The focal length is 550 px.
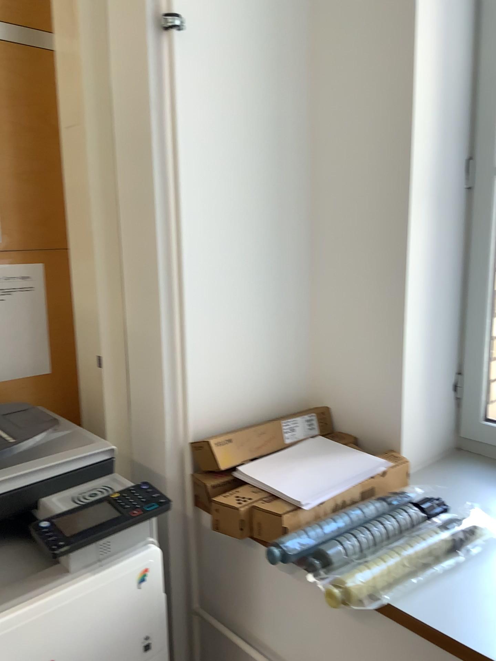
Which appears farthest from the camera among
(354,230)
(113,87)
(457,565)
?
(354,230)

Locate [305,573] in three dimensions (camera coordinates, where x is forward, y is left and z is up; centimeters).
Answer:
(106, -11, -48)

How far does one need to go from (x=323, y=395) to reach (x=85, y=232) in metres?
0.80

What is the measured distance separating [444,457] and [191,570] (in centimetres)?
76

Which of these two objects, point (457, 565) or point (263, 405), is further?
point (263, 405)

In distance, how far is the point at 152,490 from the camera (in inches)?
40.7

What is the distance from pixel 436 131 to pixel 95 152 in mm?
844

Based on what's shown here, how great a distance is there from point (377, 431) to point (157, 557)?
725mm

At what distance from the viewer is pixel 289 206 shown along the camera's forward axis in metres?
1.49

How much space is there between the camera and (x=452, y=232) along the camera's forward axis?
1.46 meters

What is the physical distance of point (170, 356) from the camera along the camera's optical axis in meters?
1.27

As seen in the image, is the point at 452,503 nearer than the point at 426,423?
Yes

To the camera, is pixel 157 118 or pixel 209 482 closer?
pixel 157 118

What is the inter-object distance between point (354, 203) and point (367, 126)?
0.64ft

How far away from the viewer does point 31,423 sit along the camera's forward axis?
1.13 meters

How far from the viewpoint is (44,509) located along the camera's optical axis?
3.32 ft

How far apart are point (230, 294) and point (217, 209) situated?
213 mm

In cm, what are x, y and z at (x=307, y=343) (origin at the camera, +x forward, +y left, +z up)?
(162, -18, -6)

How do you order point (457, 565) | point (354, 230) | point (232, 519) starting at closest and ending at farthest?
point (457, 565) < point (232, 519) < point (354, 230)

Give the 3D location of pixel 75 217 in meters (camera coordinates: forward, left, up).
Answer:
(1.34, 0.42, 0.26)

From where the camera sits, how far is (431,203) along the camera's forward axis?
141 cm

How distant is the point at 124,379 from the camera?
137 cm

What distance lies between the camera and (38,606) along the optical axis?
87 cm
